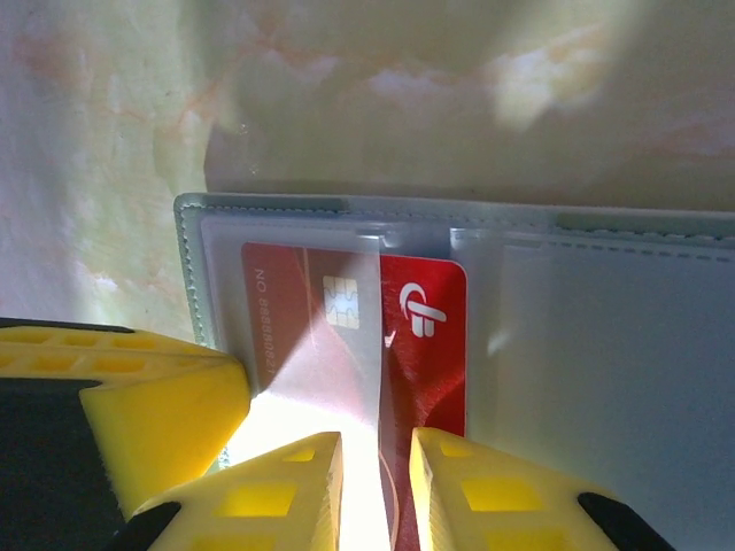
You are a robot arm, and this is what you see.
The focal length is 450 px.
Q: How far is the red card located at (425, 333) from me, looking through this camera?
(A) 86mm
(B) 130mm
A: A
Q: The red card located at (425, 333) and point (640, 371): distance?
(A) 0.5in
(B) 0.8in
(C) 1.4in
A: C
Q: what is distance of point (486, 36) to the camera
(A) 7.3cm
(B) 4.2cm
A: A
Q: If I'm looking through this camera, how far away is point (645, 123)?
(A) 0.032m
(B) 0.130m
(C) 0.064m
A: C
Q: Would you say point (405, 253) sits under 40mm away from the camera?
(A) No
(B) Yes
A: A
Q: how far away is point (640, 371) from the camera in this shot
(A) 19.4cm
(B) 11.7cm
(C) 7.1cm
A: C
